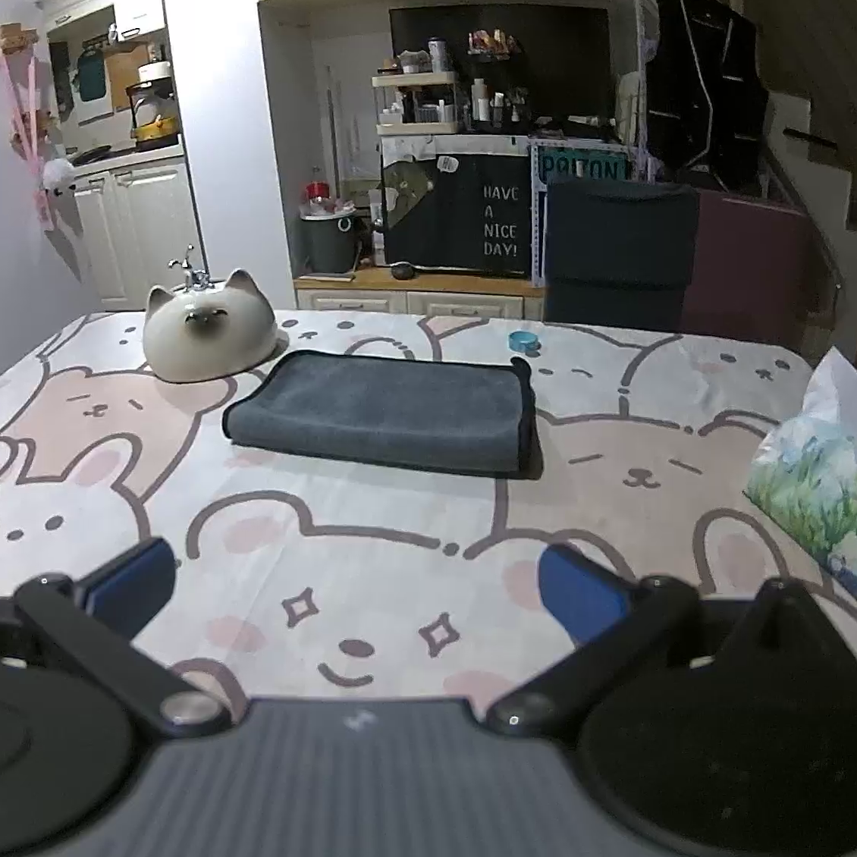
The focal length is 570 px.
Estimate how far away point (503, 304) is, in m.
2.213
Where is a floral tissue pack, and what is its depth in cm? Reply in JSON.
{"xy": [841, 478], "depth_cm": 32.0}
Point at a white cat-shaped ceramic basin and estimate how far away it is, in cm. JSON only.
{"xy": [200, 334], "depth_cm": 66.2}
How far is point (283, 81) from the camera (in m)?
2.071
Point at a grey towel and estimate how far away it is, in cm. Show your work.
Location: (368, 409)
Edges: (229, 407), (534, 417)
Size in the image = sqrt((534 - 229)^2 + (417 - 407)^2) = 305 px
Physical size ≈ 30.7 cm
Depth = focal length * physical size / size in the image = 570 * 30.7 / 305 = 57.4 cm
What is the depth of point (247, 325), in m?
0.685
